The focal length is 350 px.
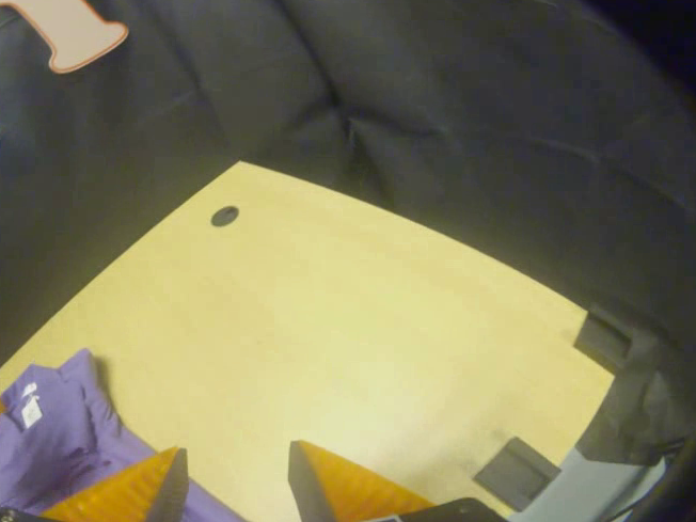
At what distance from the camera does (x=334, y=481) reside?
10.4 cm

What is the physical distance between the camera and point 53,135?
0.398 m

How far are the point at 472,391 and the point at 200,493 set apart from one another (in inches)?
11.50

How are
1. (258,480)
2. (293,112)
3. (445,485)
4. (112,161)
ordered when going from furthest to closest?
1. (293,112)
2. (112,161)
3. (258,480)
4. (445,485)

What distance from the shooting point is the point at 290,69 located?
610 millimetres

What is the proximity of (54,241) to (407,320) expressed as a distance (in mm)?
633

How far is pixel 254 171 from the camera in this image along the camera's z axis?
691 millimetres

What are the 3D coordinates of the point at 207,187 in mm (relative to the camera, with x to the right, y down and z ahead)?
(-298, -192, 699)

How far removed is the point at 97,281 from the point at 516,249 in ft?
2.826

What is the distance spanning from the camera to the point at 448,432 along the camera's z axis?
268 mm

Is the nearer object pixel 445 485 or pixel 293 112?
pixel 445 485

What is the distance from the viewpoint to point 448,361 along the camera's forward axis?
319 mm

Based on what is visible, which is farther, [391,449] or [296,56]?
[296,56]

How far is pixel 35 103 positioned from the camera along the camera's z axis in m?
0.343

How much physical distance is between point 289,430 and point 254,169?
1.949ft

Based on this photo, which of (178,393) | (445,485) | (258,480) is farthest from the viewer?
(178,393)

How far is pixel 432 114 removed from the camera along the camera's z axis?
558 mm

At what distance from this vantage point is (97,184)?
507 mm

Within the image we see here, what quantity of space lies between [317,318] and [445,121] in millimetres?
450

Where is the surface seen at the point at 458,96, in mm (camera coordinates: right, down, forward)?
(214, -308, 505)

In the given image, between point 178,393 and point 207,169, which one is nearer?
point 178,393

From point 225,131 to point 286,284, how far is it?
18.22 inches

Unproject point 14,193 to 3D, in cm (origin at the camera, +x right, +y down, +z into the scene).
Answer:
(-55.4, -16.1, 37.6)
